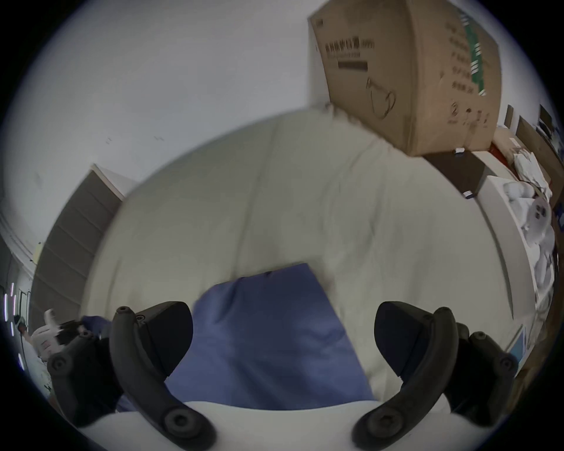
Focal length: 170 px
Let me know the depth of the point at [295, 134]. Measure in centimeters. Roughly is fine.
about 48 centimeters
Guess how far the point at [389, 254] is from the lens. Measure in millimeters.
about 200 millimeters
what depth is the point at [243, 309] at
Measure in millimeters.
about 206 millimeters
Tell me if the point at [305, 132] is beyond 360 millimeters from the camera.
yes
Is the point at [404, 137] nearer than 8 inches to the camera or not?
no
